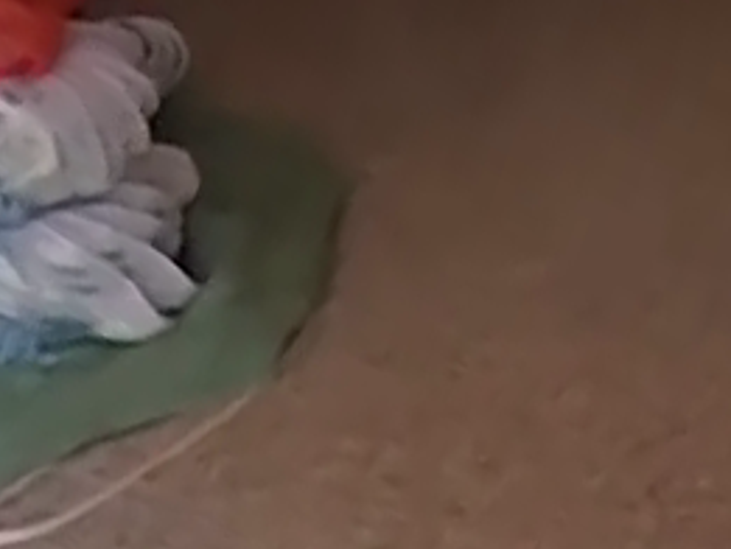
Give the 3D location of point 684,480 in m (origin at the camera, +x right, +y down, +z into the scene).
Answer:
(0.263, 0.171, 1.318)

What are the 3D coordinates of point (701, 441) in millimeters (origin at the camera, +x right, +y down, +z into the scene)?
(283, 141, 1345)

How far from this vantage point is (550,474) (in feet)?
4.51

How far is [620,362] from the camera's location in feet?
4.77

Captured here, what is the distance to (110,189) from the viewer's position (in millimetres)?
1652

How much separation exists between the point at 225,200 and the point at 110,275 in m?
0.22

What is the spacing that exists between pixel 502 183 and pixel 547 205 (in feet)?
0.20

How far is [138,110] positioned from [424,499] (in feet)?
1.79

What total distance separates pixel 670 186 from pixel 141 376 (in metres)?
0.59

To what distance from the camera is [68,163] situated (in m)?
1.60

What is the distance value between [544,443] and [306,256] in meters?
0.50

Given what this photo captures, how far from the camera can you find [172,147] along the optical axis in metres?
1.89

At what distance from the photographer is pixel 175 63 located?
83.19 inches

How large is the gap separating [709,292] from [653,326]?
0.11m

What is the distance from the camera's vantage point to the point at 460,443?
1.44 meters

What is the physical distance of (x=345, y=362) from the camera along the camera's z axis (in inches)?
61.88

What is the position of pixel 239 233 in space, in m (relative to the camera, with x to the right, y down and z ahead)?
(-0.138, -0.045, 1.840)

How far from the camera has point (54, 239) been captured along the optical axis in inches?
65.15
